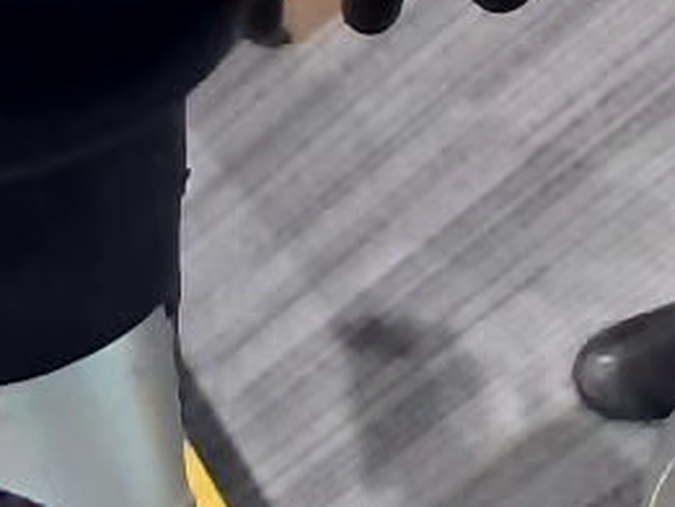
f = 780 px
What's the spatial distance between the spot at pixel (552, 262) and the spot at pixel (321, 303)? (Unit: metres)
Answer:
Roughly 0.177 metres.
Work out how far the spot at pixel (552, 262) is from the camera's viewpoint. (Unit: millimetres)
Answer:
Roughly 598 millimetres.
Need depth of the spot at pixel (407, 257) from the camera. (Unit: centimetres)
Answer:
Roughly 62.7 centimetres.
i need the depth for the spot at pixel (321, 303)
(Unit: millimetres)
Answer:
Roughly 640 millimetres.
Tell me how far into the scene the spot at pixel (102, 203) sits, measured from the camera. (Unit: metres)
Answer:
Roughly 0.063 metres.
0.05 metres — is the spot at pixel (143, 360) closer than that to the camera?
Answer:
Nope.
